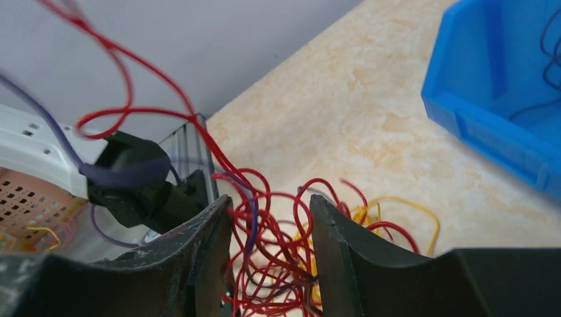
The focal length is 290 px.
Seen from the camera, the spot at (x=144, y=207) lies at a depth of 326 mm.
Of the spot at (x=343, y=49) and the spot at (x=191, y=76), the more distant from the viewpoint is the spot at (x=191, y=76).
The distance between the lens and the spot at (x=283, y=127) is 438 mm.
The actual distance between the spot at (x=343, y=49) and the spot at (x=283, y=127) is close to 179 mm.
From the viewpoint of this photo, the spot at (x=107, y=158) is 309 mm away.
Of the two, the spot at (x=12, y=157) and the spot at (x=40, y=52), the one nearest the camera is the spot at (x=12, y=157).
The real-world distance between the spot at (x=191, y=76) and the spot at (x=144, y=207) is approximately 356 mm.
